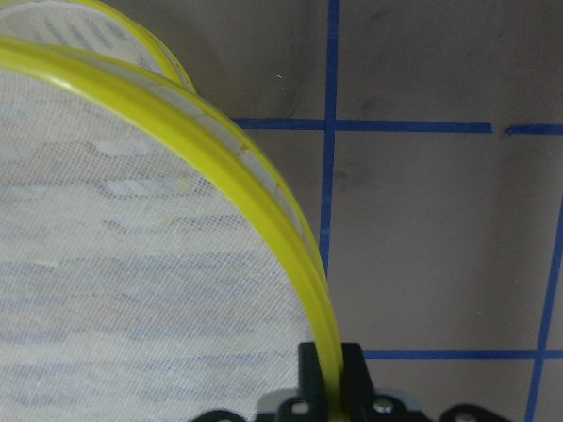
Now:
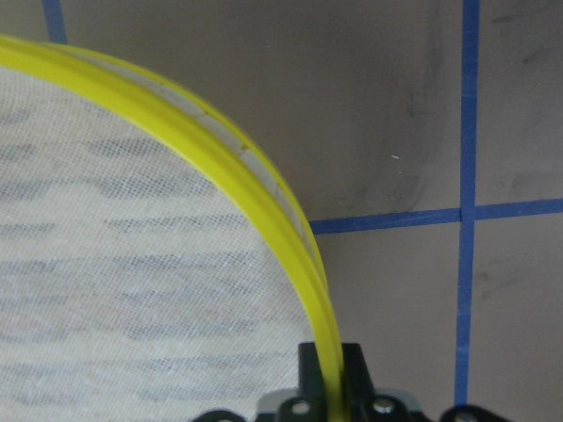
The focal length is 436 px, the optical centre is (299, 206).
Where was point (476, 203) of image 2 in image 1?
[336, 118]
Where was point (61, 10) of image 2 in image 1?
out of view
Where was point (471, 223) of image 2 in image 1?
[332, 132]
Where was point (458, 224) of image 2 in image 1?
[323, 132]
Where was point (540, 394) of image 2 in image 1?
[384, 276]
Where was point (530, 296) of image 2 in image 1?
[375, 194]
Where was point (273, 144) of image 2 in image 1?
[194, 57]
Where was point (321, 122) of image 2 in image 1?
[228, 45]
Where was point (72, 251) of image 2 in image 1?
moved
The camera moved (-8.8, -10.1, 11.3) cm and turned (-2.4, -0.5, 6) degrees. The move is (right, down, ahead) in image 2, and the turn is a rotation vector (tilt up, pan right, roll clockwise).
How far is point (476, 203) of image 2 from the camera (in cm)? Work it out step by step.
In image 1: (336, 118)
Lens distortion: small
Without the rotation = (336, 118) rotated by (2.4, 0.5, -6) degrees = (330, 95)
Parallax in x = 330 − 476 = -146 px
Pixels from centre = 330 − 299 = 31 px
Depth = (focal length × move right − pixels from centre × move ahead) / parallax = (436 × (-8.8) − 31 × 11.3) / (-146) = (-3836.8 − 350.3) / (-146) = -4187.1 / (-146) = 28.7 cm
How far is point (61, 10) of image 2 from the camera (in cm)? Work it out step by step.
In image 1: out of view, so can't triangulate
Depth ≈ 24.6 cm
